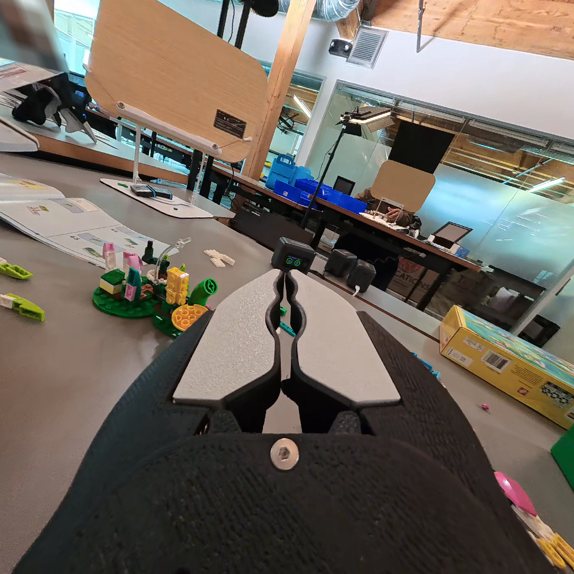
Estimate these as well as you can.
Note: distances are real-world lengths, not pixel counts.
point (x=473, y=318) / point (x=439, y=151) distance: 50.5 in.
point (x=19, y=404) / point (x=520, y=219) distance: 170.6 in.
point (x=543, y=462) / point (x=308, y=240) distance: 22.4 in.
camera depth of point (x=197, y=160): 34.2 in.
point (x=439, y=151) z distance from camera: 53.0 in.
